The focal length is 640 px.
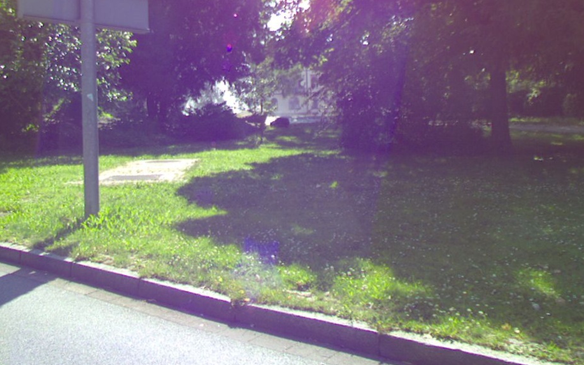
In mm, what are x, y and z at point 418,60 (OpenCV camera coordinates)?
(3538, -3397, 18431)

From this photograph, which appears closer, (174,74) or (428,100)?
(428,100)

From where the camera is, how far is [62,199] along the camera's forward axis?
374 inches

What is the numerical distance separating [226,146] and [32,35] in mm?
7439

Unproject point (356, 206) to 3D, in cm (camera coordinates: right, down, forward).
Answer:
(81, 29, 859)

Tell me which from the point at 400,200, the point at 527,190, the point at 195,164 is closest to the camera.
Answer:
the point at 400,200

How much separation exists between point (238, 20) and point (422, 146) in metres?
10.5

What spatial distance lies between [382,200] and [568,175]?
13.0 ft

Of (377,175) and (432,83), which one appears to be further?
(432,83)

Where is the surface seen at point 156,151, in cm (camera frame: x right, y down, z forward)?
(-443, -95, 2029)

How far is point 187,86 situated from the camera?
2648 cm

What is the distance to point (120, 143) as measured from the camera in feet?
70.5

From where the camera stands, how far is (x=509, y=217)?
24.2 feet

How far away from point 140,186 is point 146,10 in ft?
9.68

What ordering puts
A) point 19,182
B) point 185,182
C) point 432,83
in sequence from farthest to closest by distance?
point 432,83 → point 19,182 → point 185,182

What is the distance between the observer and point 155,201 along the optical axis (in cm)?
901

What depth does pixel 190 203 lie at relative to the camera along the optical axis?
8.99 m

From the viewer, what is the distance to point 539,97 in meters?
33.5

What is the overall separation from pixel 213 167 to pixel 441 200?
6363 millimetres

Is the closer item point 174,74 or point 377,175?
point 377,175

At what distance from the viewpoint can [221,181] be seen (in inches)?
432

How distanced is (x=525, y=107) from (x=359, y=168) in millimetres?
33115

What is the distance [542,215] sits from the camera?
771cm
